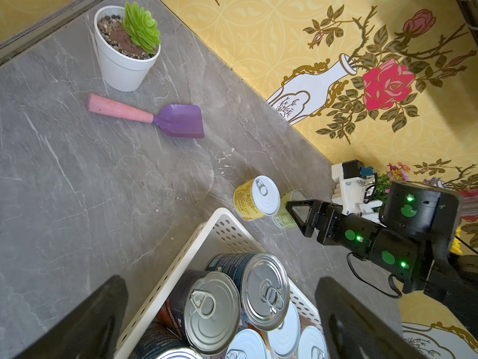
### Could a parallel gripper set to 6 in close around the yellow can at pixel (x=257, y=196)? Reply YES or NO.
YES

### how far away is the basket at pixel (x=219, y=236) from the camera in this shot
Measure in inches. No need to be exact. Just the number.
14

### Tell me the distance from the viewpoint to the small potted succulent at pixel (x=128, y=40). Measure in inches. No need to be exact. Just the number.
12

